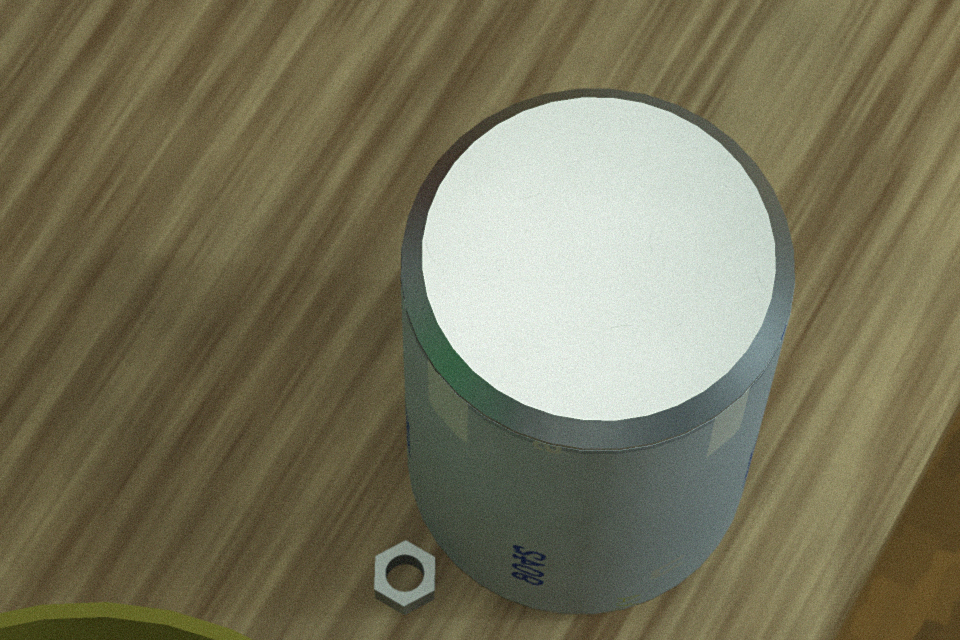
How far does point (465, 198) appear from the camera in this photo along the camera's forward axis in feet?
1.859

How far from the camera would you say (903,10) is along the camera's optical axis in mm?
708

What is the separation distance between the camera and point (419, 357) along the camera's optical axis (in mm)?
566

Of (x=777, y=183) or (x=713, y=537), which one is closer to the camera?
(x=713, y=537)

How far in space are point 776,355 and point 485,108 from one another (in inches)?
6.00

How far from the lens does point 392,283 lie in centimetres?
68.0

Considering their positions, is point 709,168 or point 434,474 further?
point 434,474

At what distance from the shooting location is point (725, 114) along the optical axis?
69.7 centimetres

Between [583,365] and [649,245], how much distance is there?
2.7 centimetres

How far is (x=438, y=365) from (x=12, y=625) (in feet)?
0.331

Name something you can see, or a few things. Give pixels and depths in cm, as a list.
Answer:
- nut (402, 558): 65.0 cm

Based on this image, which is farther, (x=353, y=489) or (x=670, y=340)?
(x=353, y=489)

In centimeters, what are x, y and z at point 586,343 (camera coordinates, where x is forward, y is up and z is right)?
(55.5, -0.4, 2.0)

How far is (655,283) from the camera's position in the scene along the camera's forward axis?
56.0cm

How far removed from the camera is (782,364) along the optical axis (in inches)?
26.49

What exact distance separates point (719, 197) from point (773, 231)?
1.2 centimetres

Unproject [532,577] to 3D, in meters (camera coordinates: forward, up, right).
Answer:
(0.626, -0.053, 0.011)

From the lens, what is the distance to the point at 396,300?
67.8 centimetres
